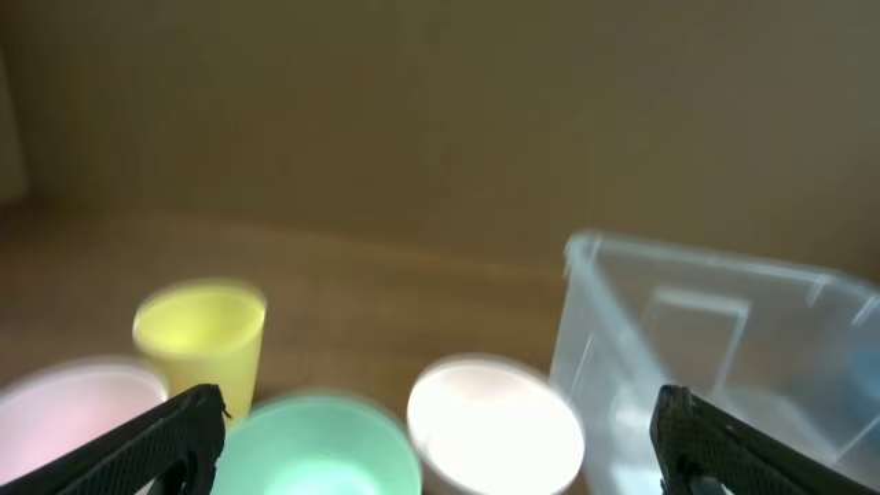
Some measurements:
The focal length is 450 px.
In which direction, left or right, would the pale yellow cup travel across the frame if it were brought toward the middle?
[1] right [2] left
1

If I pad the canvas so the pale yellow cup ends up centred, which side needs no padding, right or left?
[1] left [2] right
2

